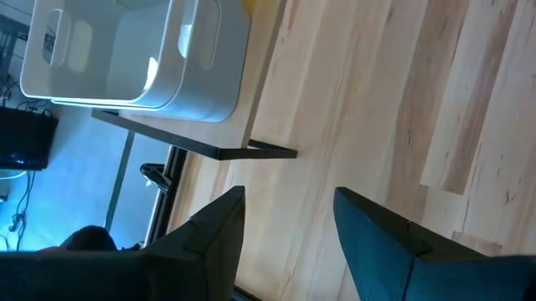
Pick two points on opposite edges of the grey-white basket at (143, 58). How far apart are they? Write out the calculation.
True span ≈ 22.9 cm
Opposite edges: (26, 42), (244, 63)
Span in pixels = √((244 - 26)² + (63 - 42)²) = 219 px
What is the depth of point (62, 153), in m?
2.327
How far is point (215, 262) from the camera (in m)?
0.064
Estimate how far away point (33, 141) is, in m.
2.373
